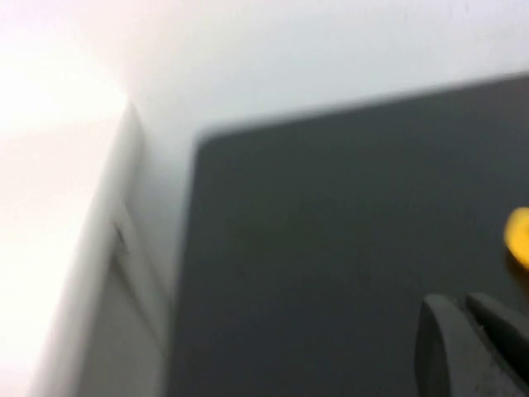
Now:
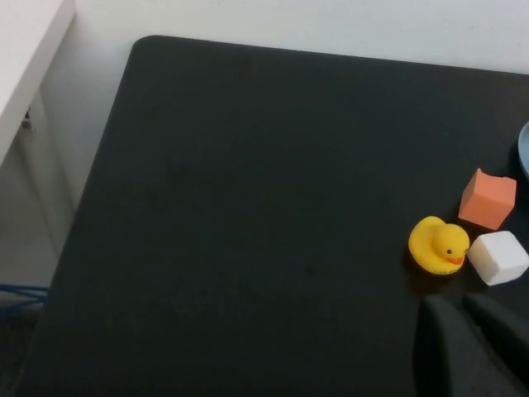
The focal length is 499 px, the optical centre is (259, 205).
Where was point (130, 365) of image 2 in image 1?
out of view
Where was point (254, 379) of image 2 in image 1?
out of view
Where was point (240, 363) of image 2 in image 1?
out of view
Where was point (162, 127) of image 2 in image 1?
[236, 204]
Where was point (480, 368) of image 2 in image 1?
on the gripper
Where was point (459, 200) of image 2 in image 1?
out of view
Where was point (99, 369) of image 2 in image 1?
out of view
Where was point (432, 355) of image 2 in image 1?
on the gripper
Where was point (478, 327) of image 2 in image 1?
on the gripper
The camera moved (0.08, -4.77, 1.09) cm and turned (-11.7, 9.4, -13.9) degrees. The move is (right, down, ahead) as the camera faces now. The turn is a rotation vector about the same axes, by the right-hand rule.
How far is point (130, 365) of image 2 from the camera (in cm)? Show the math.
Match in image 1: out of view, so can't triangulate
Depth by eye ≈ 36.2 cm
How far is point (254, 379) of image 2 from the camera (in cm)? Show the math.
Match in image 1: out of view, so can't triangulate
Depth by eye ≈ 36.6 cm
